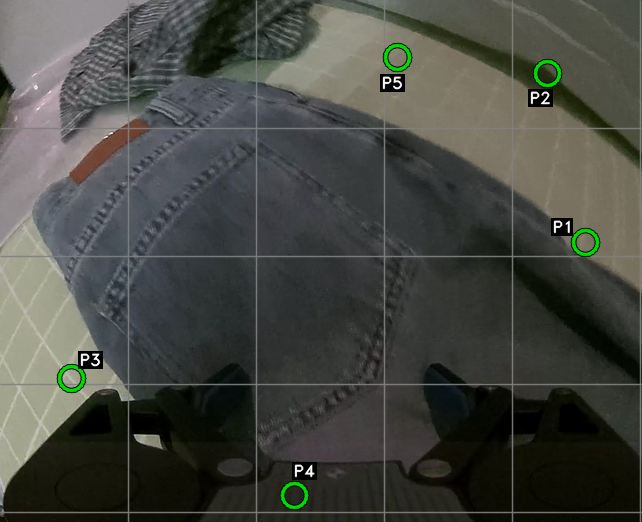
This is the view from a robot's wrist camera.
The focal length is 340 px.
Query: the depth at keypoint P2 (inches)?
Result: It's roughly 10.3 in from the lens.
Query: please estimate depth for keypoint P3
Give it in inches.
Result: 6.7 in or so.
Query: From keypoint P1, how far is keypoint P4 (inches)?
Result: It comes to 11.0 in.
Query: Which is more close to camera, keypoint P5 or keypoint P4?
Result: Keypoint P4, by the look of it.
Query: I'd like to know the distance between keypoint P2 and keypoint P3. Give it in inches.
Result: Around 20.1 in, point to point.
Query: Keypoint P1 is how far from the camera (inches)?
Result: Estimated at 8.3 in.
